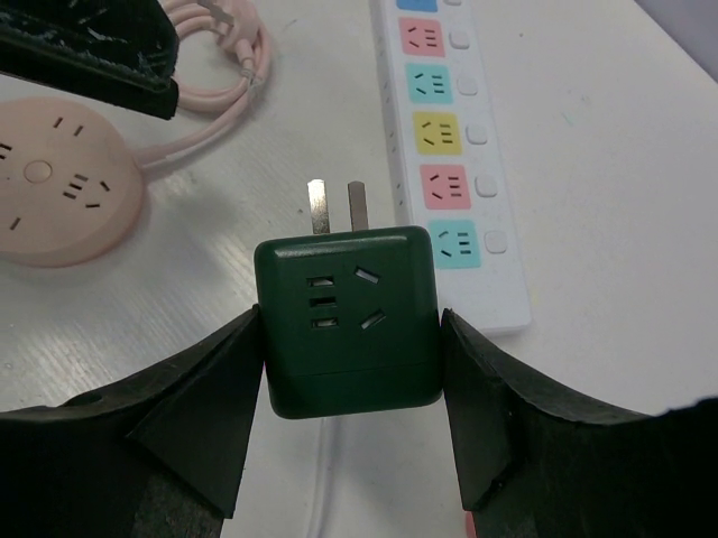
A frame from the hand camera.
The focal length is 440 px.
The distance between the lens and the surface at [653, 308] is 35.2 centimetres.
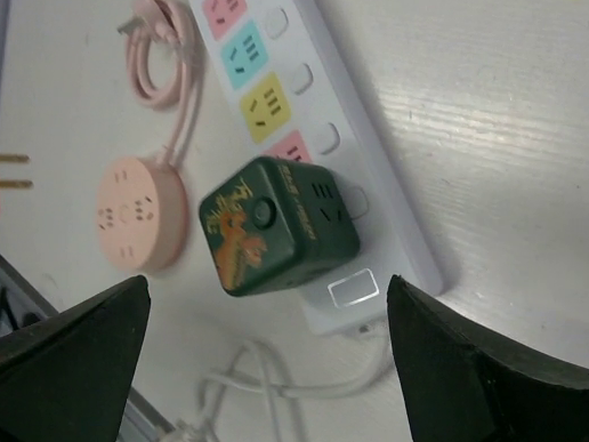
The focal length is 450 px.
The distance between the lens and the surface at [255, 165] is 21.3 centimetres.
